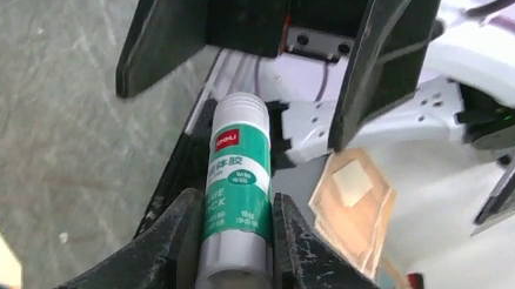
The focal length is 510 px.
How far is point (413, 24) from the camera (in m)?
0.204
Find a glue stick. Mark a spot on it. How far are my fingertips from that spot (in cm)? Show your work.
Where the fingertips would meet: at (241, 201), depth ≈ 14.9 cm
Glue stick: at (233, 286), depth ≈ 8.1 cm
Forward = object depth − fingertip depth = 8.1 − 14.9 = -6.8 cm
Right of the fingertips ≈ 0.1 cm
Down from the fingertips ≈ 0.6 cm
Straight-line distance = √(forward² + right² + down²) = √((-6.8)² + 0.1² + 0.6²) = 6.8 cm
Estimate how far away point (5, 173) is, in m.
0.465
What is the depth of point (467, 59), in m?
0.403
